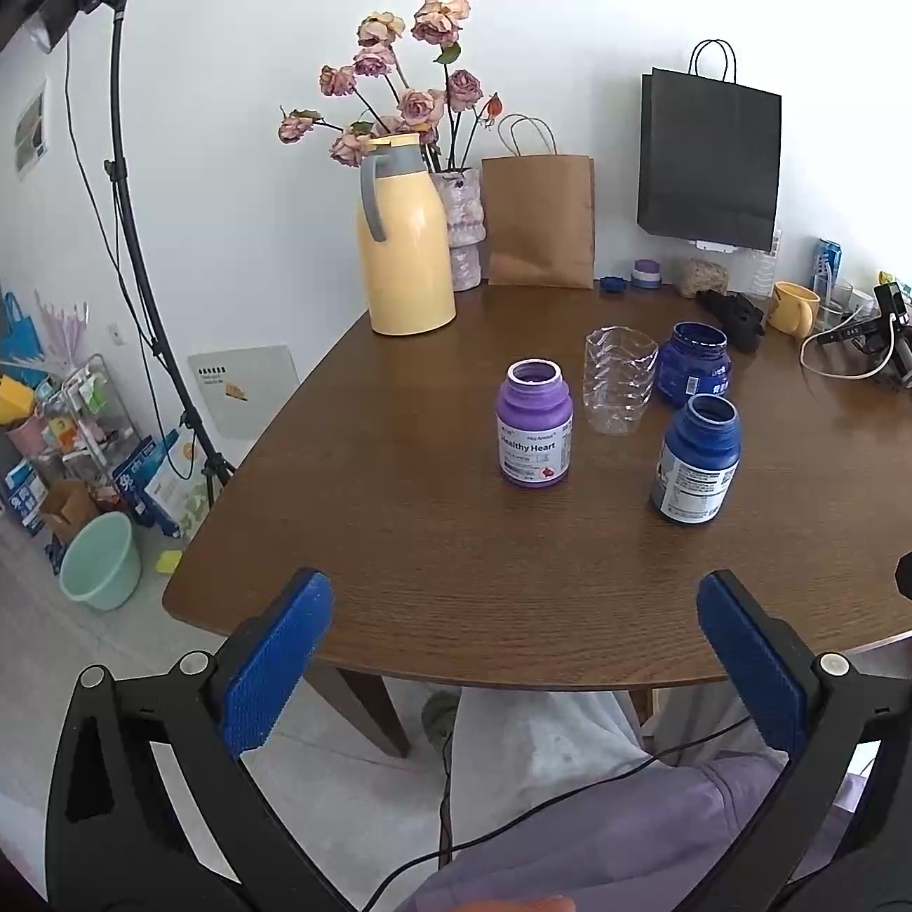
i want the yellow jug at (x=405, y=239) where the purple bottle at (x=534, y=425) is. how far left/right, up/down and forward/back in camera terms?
Right: 17.1 cm, down: 27.9 cm, back: 21.5 cm
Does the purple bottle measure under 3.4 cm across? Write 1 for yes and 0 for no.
0
